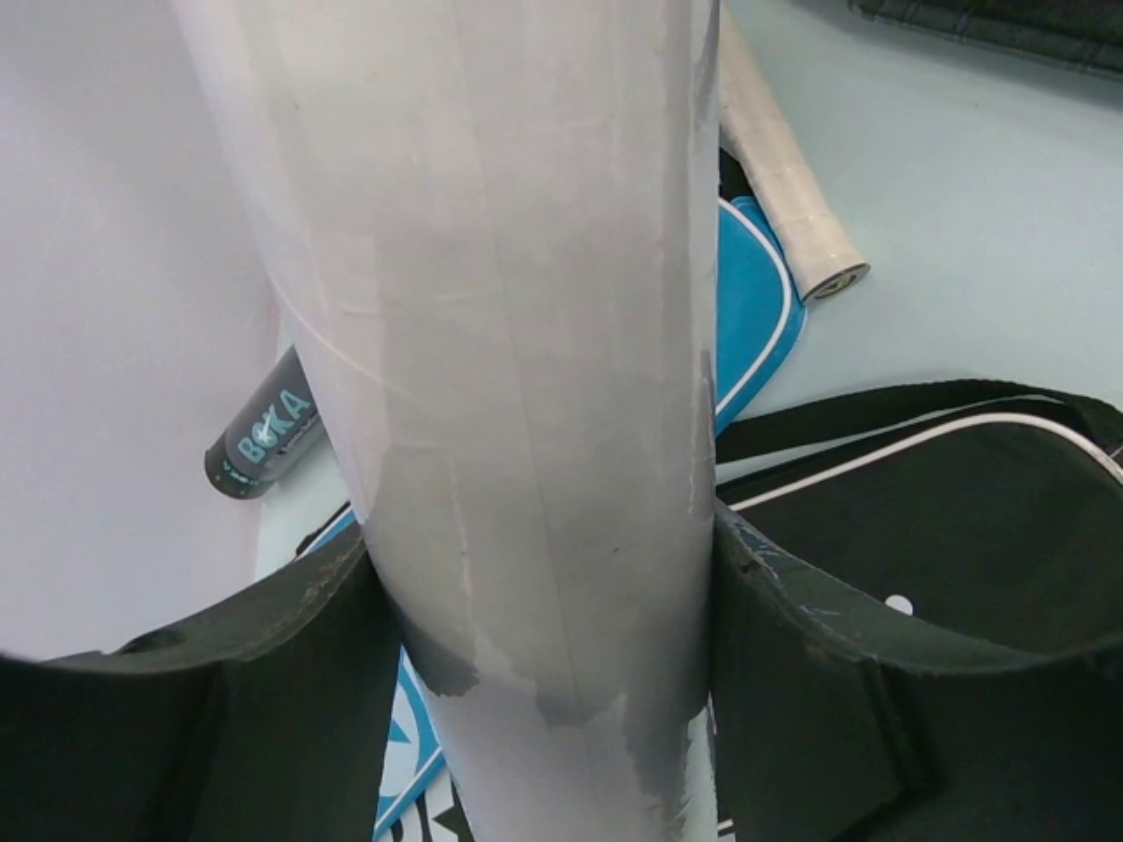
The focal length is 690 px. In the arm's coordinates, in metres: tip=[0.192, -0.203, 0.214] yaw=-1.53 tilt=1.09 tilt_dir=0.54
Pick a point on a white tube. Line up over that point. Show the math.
White tube: pixel (509, 351)
Going straight down, the gripper lands at: (862, 470)
Offset right in the picture ~ 0.048 m, ignoring height (the point only appears left of the landing spot because of the viewpoint)
Offset up in the picture ~ 0.025 m
Picture right, in the arm's axes = (cos(yaw), sin(yaw)) = (cos(-1.53), sin(-1.53)) = (0.041, -0.999)
Picture up, in the arm's axes = (-sin(yaw), cos(yaw)) = (0.999, 0.041)
Move = offset right * picture right + offset up * picture up = 0.048 * (0.041, -0.999) + 0.025 * (0.999, 0.041) = (0.027, -0.047) m
New position = tip + move = (0.192, -0.203) + (0.027, -0.047) = (0.219, -0.250) m
Distance to move = sqrt(0.027**2 + (-0.047)**2) = 0.054 m
Lined up before moving (within 0.02 m)? 0.054 >= 0.02, so no
